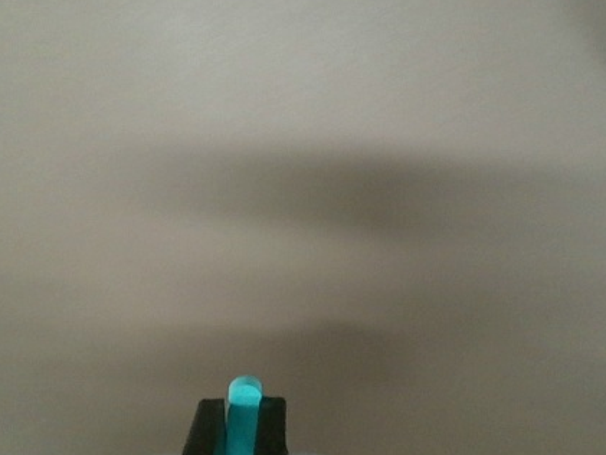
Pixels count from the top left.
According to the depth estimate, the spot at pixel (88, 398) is 27.0 cm from the camera.
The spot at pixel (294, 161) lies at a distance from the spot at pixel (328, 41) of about 5.2 cm.
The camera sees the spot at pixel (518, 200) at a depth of 24.4 cm.
